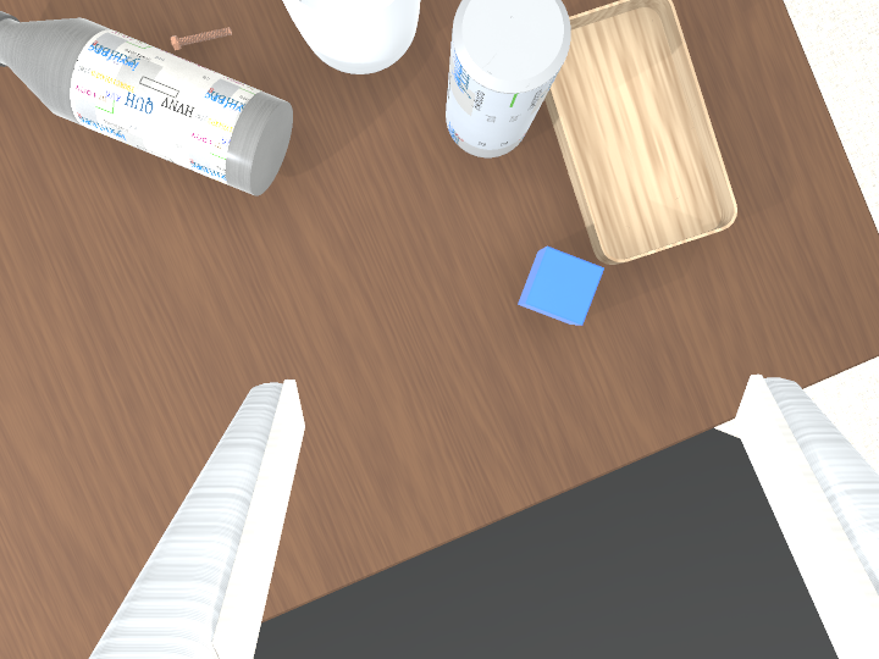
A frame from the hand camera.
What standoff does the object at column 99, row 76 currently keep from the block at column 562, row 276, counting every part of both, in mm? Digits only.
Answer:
172
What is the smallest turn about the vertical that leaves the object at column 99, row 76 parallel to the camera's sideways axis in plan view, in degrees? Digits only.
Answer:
22
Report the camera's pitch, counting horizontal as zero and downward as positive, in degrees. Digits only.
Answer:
88
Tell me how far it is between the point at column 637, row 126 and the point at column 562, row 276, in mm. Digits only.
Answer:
117
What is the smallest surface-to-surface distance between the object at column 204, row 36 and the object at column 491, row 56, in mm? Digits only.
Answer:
142
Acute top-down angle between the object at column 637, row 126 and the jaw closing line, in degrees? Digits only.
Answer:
73
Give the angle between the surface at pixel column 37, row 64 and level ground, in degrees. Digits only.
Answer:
29
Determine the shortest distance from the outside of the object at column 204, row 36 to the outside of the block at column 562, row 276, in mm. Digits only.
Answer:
236
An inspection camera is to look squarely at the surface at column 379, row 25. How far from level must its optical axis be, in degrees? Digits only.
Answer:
0
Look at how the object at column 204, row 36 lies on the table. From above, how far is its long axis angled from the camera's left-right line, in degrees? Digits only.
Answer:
13
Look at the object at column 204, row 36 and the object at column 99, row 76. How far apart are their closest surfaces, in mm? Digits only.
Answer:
16
